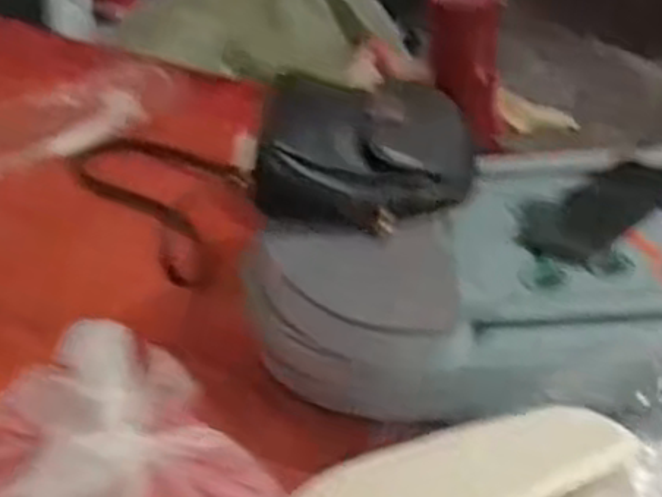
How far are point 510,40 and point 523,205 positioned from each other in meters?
1.639

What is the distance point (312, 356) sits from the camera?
0.763 m

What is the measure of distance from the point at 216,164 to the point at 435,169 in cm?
35.2

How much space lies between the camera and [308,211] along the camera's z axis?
2.585ft

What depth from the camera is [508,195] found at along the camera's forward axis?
873mm

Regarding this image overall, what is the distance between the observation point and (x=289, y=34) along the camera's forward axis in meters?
1.645

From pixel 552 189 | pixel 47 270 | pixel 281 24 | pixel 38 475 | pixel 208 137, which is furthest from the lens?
pixel 281 24

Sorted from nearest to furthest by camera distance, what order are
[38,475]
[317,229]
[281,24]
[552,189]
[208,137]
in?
[38,475] → [317,229] → [552,189] → [208,137] → [281,24]

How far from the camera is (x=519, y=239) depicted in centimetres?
84.1

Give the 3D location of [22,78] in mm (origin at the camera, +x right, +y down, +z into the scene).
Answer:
(-441, -244, 1509)

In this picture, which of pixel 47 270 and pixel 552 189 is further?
pixel 47 270

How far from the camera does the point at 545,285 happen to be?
2.642 ft

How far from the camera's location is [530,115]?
1065 millimetres

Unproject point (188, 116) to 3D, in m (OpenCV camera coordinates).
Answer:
(-0.158, -0.147, 1.161)

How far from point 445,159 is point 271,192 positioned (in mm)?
144

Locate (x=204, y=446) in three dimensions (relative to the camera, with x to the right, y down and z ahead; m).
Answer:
(-0.074, 0.115, 0.611)

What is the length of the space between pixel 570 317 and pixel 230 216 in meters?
0.382

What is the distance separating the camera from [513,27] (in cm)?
239.6

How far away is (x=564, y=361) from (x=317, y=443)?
0.195m

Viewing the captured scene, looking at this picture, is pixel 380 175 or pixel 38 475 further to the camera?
pixel 380 175

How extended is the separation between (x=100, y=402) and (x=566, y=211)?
43.5 cm

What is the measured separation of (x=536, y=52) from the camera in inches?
93.35
